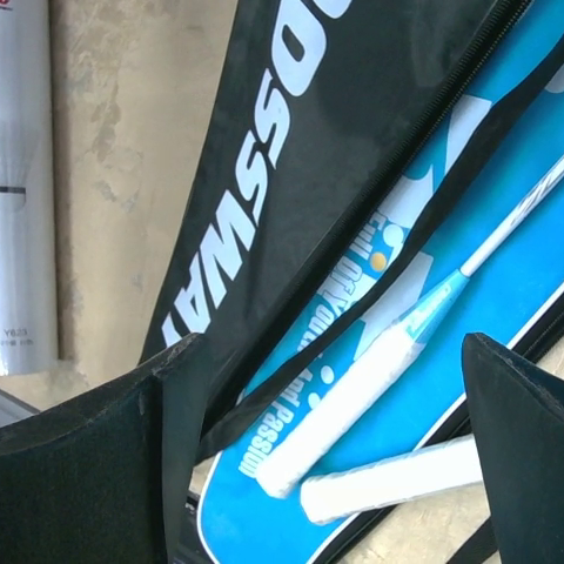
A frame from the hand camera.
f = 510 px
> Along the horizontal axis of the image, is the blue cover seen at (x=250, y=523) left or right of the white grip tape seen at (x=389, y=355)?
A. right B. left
B
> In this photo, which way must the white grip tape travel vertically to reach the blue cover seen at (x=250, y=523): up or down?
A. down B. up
A
